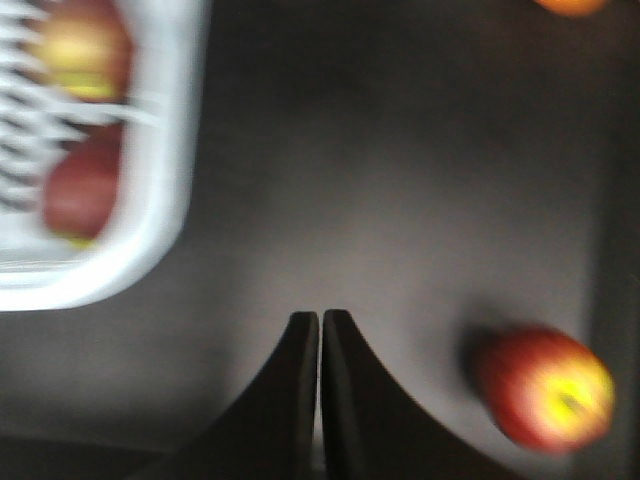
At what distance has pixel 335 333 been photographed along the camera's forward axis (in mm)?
103

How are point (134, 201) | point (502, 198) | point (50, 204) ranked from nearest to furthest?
point (134, 201) → point (50, 204) → point (502, 198)

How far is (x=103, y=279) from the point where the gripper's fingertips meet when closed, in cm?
13.6

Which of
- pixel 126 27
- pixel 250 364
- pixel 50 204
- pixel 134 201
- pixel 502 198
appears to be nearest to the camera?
pixel 134 201

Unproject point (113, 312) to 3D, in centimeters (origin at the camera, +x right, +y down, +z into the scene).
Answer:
(-14.7, 6.0, 35.3)

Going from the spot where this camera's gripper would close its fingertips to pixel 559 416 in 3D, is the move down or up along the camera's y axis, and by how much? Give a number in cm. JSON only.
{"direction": "down", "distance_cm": 8.1}

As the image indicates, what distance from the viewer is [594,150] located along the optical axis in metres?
0.399

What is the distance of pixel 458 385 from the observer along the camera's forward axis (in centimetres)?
36.6

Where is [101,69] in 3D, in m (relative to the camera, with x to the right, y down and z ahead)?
(-0.140, -0.101, 0.315)

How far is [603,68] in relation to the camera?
40.9 cm

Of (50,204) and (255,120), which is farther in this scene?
(255,120)

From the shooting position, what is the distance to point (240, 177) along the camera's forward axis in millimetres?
372

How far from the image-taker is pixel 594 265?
387 mm

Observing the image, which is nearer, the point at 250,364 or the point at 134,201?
the point at 134,201

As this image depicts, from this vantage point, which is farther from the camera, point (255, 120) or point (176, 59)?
point (255, 120)

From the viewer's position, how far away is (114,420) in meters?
0.345

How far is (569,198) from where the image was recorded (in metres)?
0.392

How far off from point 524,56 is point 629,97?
94 mm

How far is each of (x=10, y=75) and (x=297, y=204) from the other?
0.759 feet

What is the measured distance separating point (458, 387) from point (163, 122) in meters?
0.279

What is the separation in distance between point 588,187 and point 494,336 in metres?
0.142

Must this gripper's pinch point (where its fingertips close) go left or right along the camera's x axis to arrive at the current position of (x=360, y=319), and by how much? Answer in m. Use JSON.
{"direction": "right", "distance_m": 0.030}

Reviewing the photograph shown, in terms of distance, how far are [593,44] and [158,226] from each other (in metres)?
0.384

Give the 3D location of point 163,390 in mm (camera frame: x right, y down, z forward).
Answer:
(-111, 115, 350)

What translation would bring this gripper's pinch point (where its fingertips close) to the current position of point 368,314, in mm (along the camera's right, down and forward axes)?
(36, 35, 247)

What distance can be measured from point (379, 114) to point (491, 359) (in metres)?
0.197

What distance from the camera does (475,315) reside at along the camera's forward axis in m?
0.374
